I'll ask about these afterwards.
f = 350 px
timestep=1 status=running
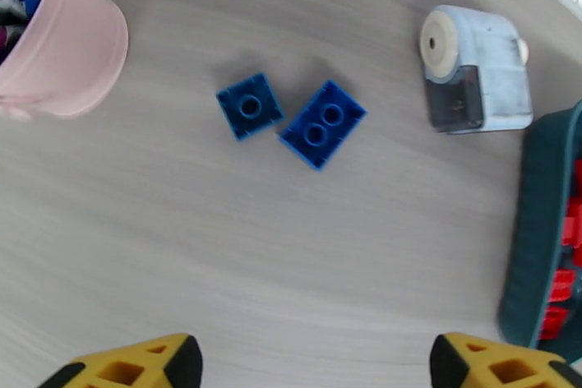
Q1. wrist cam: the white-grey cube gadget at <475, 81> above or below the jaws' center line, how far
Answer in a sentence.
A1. In the wrist view, the vertical jog that puts the tool tip in line with the white-grey cube gadget at <475, 81> is 2.4 in up.

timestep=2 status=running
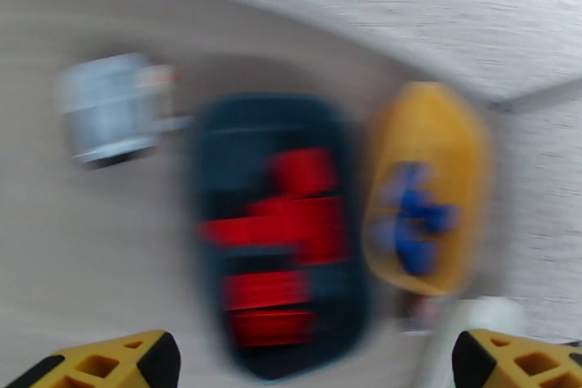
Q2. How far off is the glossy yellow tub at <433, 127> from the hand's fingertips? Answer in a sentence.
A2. Measured at the fingertips, my distance to the glossy yellow tub at <433, 127> is 17.0 in.

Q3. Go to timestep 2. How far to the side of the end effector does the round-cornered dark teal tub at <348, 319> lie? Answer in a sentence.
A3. Centering the tool tip on the round-cornered dark teal tub at <348, 319> calls for a sideways translation of 1.7 in to the right.

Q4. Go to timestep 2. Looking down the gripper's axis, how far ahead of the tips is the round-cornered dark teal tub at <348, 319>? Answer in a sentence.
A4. The approach-axis offset between the TCP and the round-cornered dark teal tub at <348, 319> is 7.1 in.

